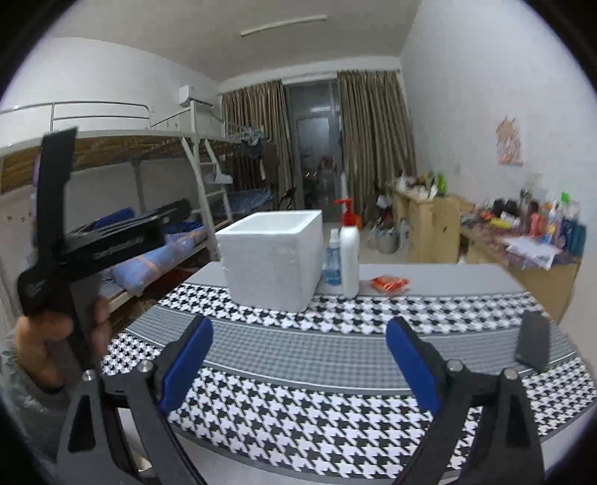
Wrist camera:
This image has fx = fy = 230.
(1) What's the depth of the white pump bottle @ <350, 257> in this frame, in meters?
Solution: Approximately 0.428 m
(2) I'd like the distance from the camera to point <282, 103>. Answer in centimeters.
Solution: Approximately 337.5 cm
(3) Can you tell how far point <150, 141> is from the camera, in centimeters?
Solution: Approximately 147.7 cm
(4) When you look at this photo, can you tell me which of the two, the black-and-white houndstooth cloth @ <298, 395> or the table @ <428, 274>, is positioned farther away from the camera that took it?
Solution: The table
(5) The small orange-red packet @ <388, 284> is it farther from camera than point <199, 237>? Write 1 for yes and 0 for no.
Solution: 0
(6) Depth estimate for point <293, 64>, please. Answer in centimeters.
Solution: Approximately 308.0 cm
